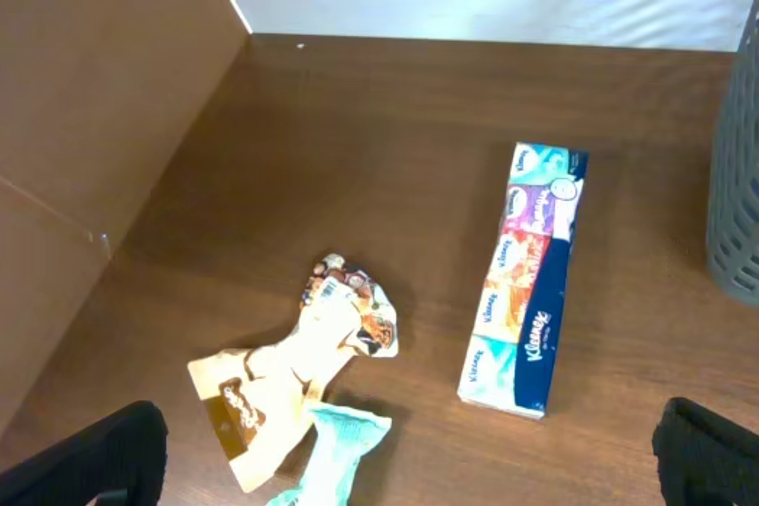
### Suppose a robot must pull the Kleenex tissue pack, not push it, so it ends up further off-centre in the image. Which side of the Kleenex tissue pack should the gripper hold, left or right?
Right.

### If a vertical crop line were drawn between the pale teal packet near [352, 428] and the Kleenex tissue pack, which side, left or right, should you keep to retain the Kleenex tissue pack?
Right.

